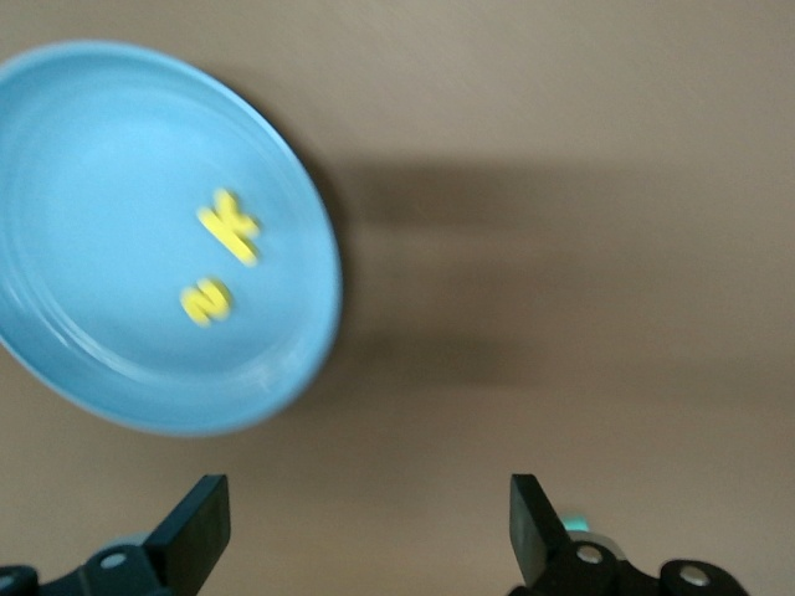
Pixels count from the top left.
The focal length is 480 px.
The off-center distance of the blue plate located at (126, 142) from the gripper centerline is 12.3 centimetres left.
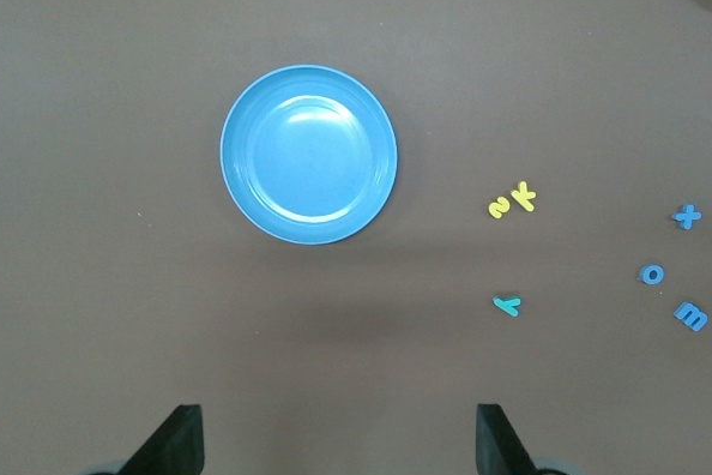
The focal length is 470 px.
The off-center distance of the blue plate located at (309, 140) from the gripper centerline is 6.0 centimetres left.
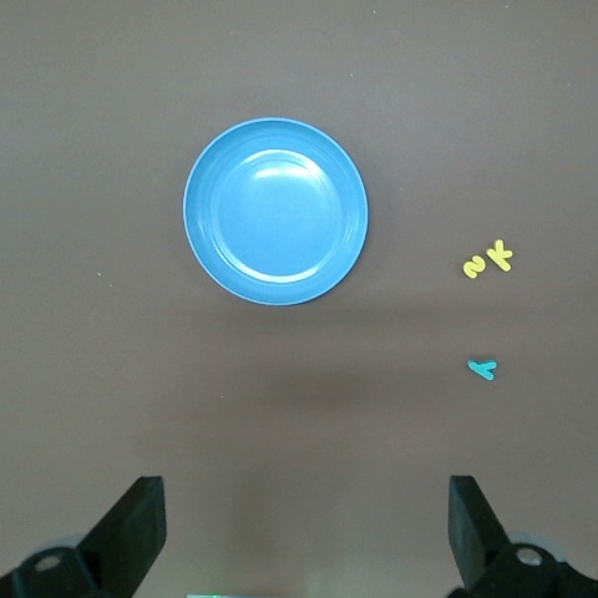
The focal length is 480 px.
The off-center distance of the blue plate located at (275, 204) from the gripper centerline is 6.0 centimetres left.
